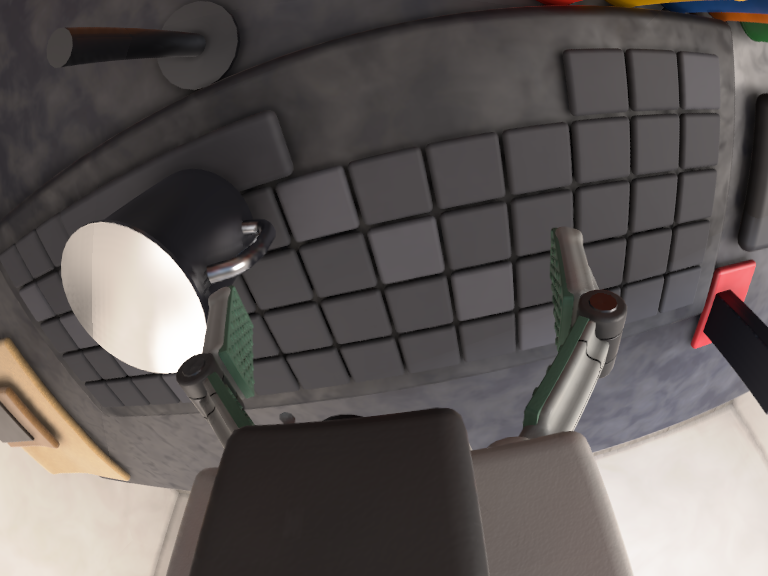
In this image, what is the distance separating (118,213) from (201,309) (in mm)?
71

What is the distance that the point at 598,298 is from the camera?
9.9cm

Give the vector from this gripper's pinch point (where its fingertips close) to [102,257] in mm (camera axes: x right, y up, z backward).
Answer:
(-144, 11, 10)

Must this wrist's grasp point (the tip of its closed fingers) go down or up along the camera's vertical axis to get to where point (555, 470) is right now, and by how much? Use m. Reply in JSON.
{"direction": "down", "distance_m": 0.033}

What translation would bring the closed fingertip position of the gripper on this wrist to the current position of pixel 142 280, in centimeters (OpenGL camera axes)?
(-12.2, 0.0, 0.2)

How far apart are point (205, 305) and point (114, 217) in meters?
0.07

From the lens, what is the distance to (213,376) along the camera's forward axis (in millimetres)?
108

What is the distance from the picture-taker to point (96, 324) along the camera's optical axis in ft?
0.56

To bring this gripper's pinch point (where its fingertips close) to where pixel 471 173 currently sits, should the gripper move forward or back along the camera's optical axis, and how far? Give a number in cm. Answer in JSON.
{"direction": "forward", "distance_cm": 8.1}

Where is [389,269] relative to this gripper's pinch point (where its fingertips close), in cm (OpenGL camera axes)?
(0.1, 1.0, -12.2)

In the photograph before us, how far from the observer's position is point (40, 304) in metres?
0.30

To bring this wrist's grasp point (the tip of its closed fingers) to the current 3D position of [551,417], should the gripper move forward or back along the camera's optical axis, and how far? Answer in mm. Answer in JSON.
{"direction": "back", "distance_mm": 81}

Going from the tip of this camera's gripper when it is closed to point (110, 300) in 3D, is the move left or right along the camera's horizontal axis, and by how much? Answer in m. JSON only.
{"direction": "left", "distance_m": 0.150}

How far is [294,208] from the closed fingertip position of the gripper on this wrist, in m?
0.13

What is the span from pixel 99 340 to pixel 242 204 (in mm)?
130

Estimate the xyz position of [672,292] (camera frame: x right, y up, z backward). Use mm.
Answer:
(287, -4, -293)

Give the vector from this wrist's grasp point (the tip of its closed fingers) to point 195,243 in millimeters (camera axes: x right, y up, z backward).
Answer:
(-101, 19, -17)

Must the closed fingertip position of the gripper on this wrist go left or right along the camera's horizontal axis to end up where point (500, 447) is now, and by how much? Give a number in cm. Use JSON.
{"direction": "right", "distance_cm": 1.6}

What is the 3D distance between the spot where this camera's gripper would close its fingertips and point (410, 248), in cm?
11.6

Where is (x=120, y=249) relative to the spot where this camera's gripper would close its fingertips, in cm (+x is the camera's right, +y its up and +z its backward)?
(-12.9, 1.5, 1.2)
